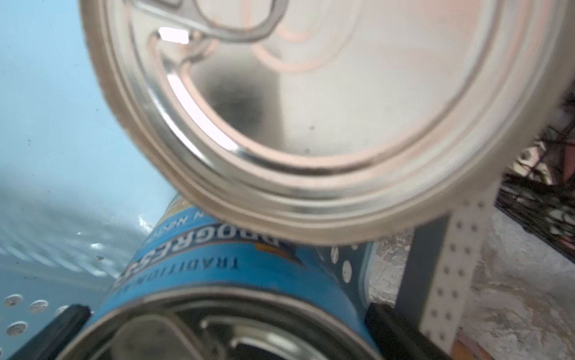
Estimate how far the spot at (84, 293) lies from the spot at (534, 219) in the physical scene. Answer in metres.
~0.249m
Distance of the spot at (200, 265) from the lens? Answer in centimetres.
~6.4cm
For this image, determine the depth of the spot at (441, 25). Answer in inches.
~2.2in
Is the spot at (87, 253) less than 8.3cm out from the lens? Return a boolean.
False
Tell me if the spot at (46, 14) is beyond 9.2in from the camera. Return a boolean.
False
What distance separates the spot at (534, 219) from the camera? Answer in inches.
~7.2in
